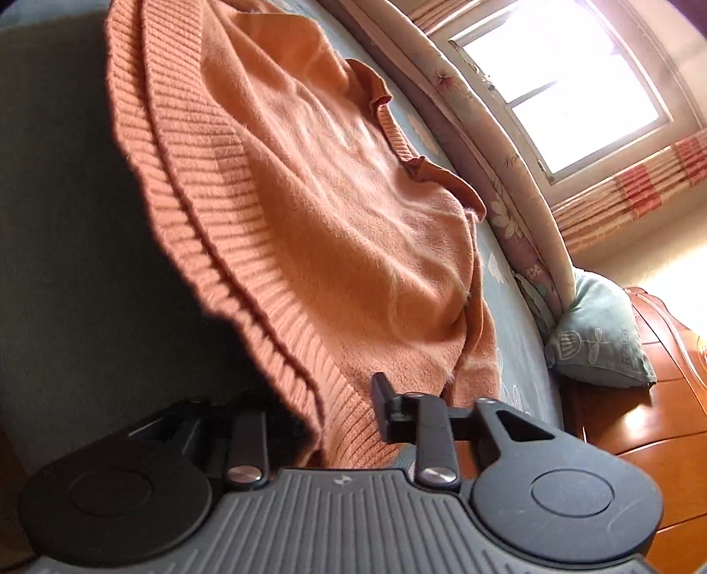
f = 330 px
Query: Camera distance of the surface at (425, 507)?
Options: 4.8cm | 8.3cm | 2.8cm
Result: 4.8cm
Query: Camera distance of the surface at (177, 448)?
Options: 2.9cm | 6.1cm
Result: 6.1cm
Query: Camera distance of the surface at (339, 81)?
Options: 24.4cm | 38.5cm
Result: 38.5cm
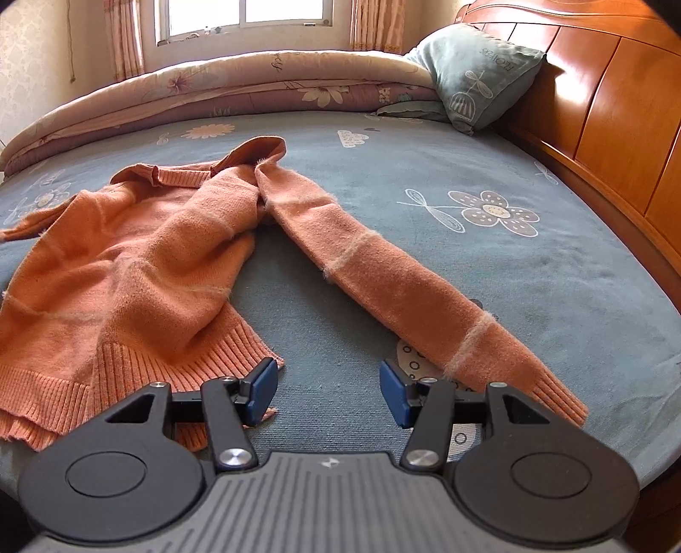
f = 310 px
Query: Camera distance of the surface at (67, 313)?
Options: 26.7cm | 53.9cm
Result: 26.7cm
Query: Camera distance of the surface at (240, 308)?
Options: 29.1cm | 59.5cm
Result: 29.1cm
Query: Camera distance of the surface at (131, 112)?
Options: 80.7cm | 43.8cm
Result: 80.7cm
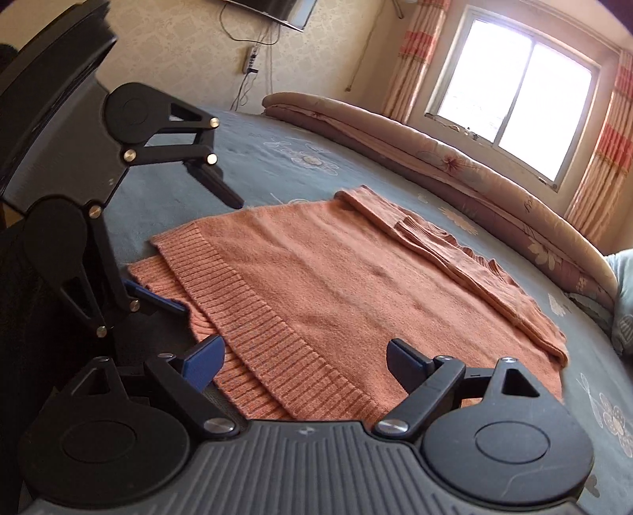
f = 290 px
Query: Camera distance of the surface at (359, 58)?
Options: 54.8cm | 221.3cm | 110.1cm
Result: 221.3cm
Query: Camera distance of the surface at (415, 116)?
Options: 479.3cm | 236.2cm
Result: 236.2cm
Query: Camera distance of the surface at (174, 81)?
Options: 264.0cm | 135.1cm | 69.1cm | 35.4cm
Result: 135.1cm
